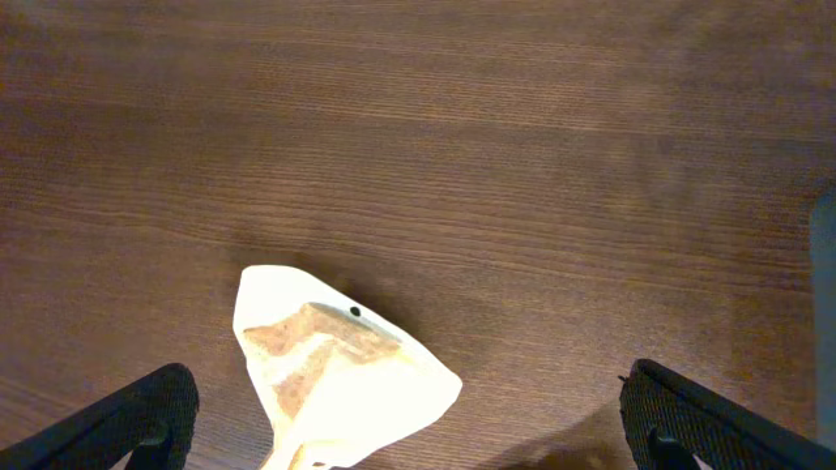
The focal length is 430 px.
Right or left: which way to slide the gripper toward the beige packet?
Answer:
left
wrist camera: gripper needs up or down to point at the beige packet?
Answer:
down
